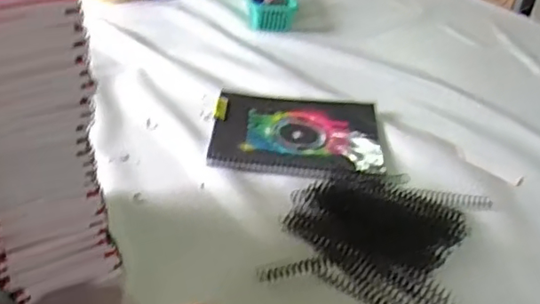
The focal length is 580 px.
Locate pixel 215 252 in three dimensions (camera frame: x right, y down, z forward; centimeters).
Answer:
(-5.3, 9.7, 56.8)

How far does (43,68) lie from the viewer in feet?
1.289

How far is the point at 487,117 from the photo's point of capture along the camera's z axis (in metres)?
0.773

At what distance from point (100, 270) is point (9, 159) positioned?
157mm

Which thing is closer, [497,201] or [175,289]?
[175,289]

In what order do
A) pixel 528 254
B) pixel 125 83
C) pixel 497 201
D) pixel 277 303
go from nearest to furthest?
pixel 277 303 → pixel 528 254 → pixel 497 201 → pixel 125 83

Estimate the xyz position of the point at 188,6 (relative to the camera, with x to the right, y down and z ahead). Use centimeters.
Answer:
(-13.8, -24.7, 98.0)

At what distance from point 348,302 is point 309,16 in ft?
1.988

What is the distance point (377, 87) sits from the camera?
2.871 ft

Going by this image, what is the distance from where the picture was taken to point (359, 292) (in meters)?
0.538

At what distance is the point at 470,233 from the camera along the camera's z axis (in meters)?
0.591

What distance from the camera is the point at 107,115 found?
0.724 m

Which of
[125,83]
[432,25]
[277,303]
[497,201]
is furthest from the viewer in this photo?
[432,25]

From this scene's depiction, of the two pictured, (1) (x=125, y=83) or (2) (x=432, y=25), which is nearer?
(1) (x=125, y=83)

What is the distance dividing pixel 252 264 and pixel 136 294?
0.110 metres

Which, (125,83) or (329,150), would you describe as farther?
(125,83)

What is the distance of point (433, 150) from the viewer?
726mm

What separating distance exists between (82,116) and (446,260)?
0.367m

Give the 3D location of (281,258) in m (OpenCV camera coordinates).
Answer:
(0.011, 0.103, 0.564)

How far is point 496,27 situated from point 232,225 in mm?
665

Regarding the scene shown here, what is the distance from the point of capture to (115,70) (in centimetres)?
81.4

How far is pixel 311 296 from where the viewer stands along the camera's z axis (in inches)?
21.07

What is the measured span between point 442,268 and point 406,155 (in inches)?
7.64
